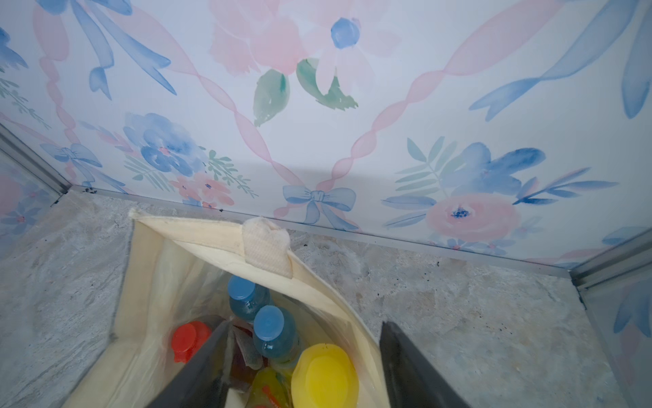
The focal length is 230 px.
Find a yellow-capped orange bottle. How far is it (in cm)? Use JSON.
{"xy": [324, 374], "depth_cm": 15.4}
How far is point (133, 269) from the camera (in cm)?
17.3
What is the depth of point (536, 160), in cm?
31.3
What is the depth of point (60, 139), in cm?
48.1
